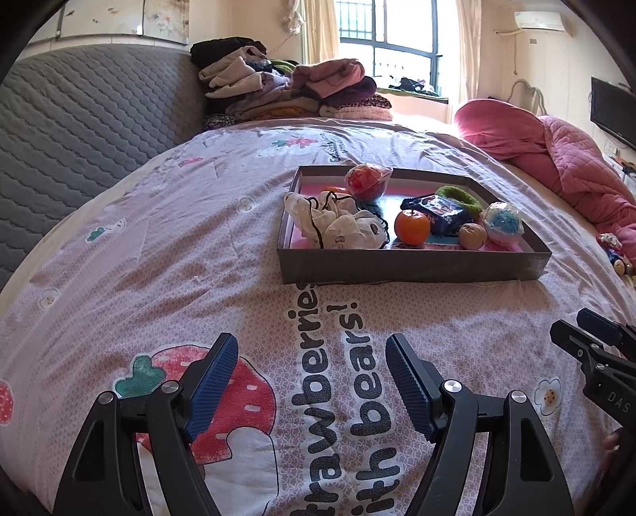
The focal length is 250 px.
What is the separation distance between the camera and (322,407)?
124mm

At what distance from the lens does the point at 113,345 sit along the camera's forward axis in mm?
140

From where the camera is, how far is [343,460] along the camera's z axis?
102mm

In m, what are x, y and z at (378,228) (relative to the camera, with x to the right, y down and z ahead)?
(0.056, -0.038, 0.207)

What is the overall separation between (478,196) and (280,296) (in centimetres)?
36.2

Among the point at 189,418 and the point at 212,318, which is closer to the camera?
the point at 189,418

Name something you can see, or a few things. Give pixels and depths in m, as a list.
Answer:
- tray (413, 270): 0.196 m
- bed (158, 246): 0.244 m
- limp white cloth pouch (341, 226): 0.189 m

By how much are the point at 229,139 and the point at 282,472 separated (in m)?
0.780

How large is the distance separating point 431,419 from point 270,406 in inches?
3.64

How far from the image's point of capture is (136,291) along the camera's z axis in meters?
0.193

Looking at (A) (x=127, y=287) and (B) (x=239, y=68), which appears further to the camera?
(B) (x=239, y=68)

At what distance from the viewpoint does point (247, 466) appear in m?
0.096

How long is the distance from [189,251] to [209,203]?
0.381ft

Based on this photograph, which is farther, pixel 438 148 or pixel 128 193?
pixel 438 148

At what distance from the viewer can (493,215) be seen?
0.218m

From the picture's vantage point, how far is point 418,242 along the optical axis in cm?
23.1

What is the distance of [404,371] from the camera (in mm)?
94

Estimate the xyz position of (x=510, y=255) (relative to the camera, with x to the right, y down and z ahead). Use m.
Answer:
(0.191, -0.017, 0.182)
